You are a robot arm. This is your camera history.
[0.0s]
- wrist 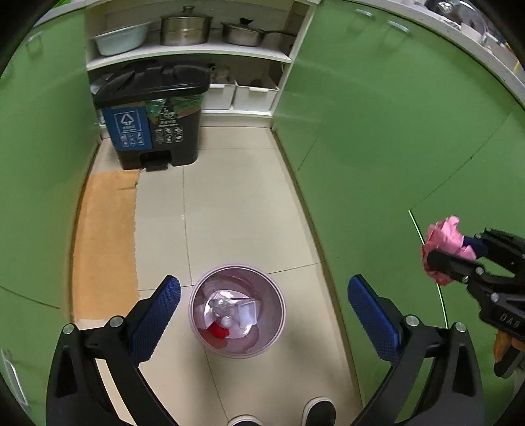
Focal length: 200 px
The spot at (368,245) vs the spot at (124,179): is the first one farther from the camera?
No.

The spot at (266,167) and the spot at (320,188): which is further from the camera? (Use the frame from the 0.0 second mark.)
Of the spot at (266,167) and the spot at (320,188), the one farther from the camera is the spot at (266,167).

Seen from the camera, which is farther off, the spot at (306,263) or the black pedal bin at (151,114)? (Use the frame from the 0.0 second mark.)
Of the spot at (306,263) and the black pedal bin at (151,114), the one with the larger depth is the spot at (306,263).

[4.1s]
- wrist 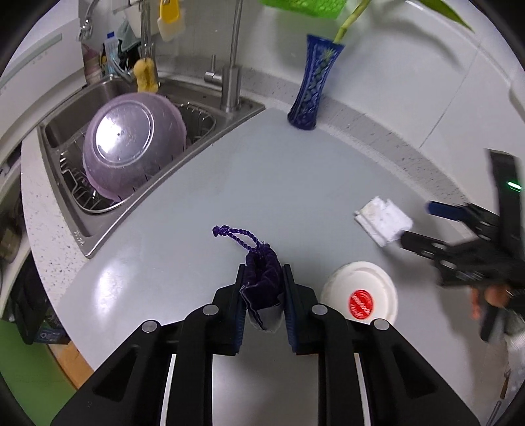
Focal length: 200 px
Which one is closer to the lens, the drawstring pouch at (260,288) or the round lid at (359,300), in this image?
In the depth comparison of the drawstring pouch at (260,288) and the round lid at (359,300), the closer one is the drawstring pouch.

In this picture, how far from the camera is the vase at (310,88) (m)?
The distance between the lens and the vase at (310,88) is 0.270 m.

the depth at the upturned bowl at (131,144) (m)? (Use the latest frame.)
The estimated depth of the upturned bowl at (131,144) from the camera is 0.228 m.

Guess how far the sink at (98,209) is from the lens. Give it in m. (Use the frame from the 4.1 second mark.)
In camera coordinates, the sink at (98,209) has a depth of 0.212 m.

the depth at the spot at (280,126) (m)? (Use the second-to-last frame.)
The spot at (280,126) is at a depth of 0.914 m.

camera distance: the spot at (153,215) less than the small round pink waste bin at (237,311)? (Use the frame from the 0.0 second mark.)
No.

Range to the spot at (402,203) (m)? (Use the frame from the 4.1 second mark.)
From where the picture was taken, the spot at (402,203) is about 0.286 m away.

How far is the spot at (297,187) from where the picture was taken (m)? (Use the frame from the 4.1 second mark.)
The z-distance from the camera to the spot at (297,187) is 0.263 m.

